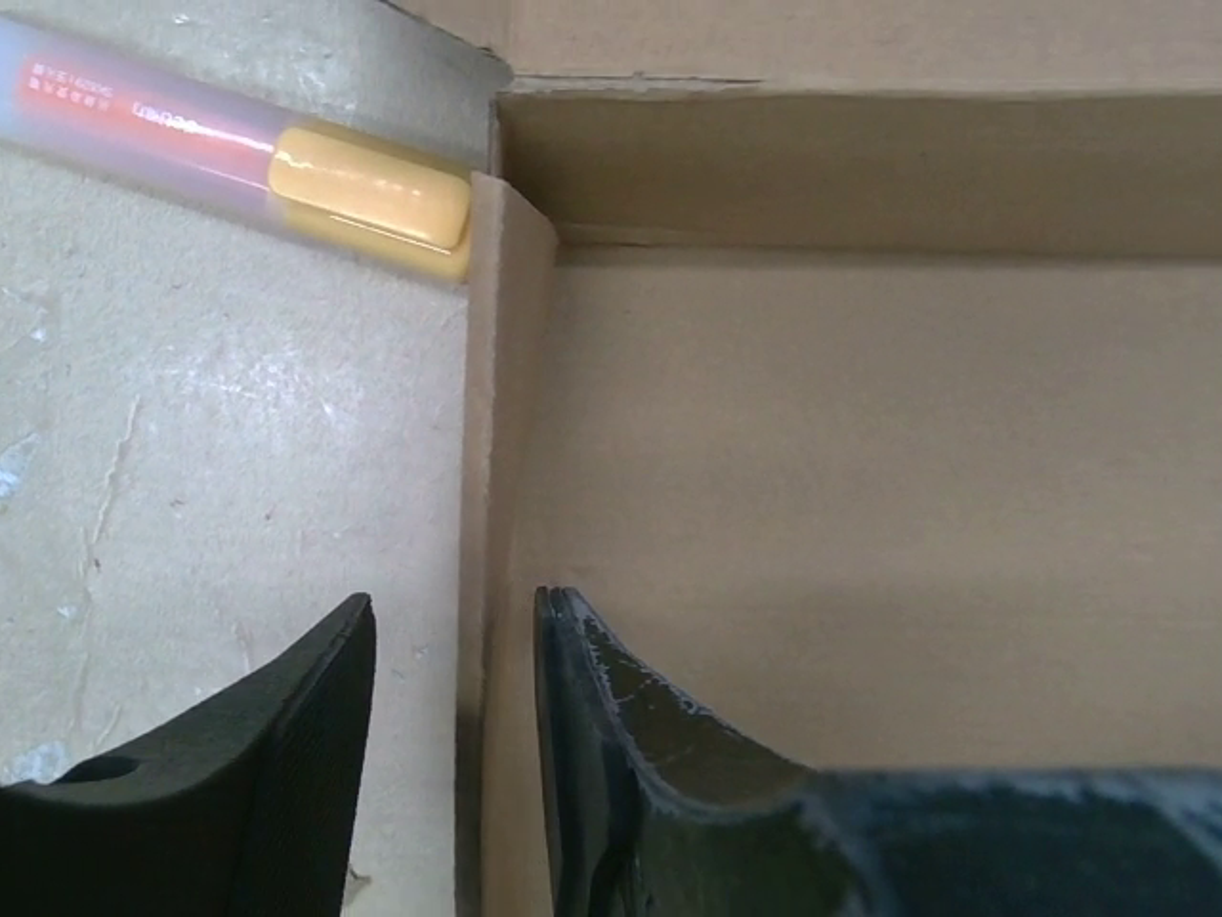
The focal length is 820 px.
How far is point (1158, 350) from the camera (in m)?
0.178
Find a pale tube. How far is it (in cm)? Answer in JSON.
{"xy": [273, 167], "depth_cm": 16.6}
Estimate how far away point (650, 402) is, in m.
0.185
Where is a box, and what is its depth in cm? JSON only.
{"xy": [886, 434], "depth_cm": 18.4}
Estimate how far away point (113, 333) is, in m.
0.185
